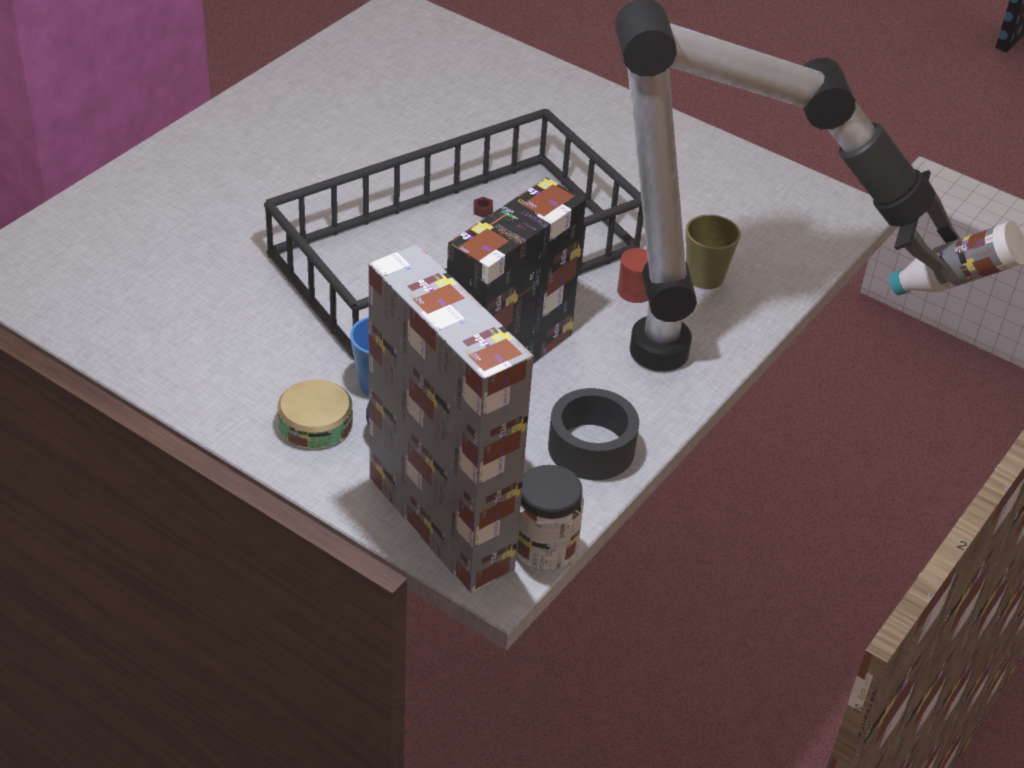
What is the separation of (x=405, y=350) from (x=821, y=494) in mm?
1373

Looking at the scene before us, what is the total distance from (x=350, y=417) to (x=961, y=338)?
1.64 metres

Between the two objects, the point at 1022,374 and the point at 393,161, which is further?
the point at 1022,374

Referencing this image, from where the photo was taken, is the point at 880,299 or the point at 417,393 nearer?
the point at 417,393

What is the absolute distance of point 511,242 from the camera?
182.4 cm

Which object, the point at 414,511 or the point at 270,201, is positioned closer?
the point at 414,511

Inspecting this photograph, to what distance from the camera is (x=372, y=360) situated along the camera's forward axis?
67.23 inches

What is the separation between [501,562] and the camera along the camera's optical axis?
1.73 meters

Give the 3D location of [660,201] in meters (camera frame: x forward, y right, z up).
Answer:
(1.829, 0.165, 0.202)

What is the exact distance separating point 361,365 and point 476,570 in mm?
316

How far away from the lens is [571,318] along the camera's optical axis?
2010 millimetres

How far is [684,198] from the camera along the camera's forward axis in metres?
2.25

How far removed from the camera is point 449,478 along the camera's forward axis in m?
1.66

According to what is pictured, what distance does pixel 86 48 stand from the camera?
2895 millimetres

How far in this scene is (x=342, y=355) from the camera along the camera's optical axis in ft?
6.51

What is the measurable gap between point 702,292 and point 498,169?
1.135 ft

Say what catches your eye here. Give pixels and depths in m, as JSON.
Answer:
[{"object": "box", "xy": [447, 415], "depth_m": 1.608}]

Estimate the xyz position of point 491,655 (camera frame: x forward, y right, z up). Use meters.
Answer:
(2.542, -0.032, -0.418)
